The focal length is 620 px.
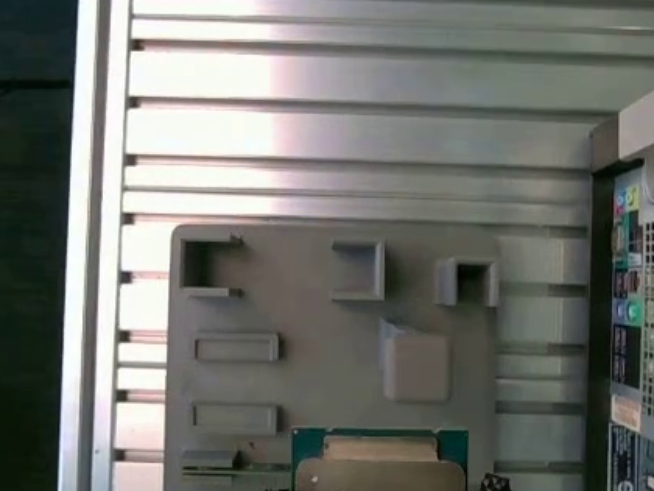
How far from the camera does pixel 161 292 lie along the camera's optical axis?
1.379 feet

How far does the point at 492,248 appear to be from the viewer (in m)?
0.412

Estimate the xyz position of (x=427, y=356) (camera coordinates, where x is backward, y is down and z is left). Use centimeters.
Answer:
(-26.7, 4.8, -4.4)

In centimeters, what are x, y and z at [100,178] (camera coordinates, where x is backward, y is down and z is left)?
(-42.9, -4.6, 15.5)

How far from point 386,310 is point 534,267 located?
0.105 meters

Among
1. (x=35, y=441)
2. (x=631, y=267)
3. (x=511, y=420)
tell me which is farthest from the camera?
(x=35, y=441)

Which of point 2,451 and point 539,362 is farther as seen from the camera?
point 2,451

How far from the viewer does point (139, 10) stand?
434 mm

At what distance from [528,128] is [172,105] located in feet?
0.802

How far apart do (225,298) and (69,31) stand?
1.116m

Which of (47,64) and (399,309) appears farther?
(47,64)

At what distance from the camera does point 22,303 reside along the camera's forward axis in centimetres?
126.5

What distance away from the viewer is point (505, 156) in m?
0.419

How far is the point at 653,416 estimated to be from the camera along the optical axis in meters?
0.334

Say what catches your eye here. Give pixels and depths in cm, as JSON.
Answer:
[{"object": "holder", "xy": [313, 296], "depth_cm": 40.9}]

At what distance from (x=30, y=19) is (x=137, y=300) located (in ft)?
3.731

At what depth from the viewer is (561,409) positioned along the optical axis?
406 millimetres

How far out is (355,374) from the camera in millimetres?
406
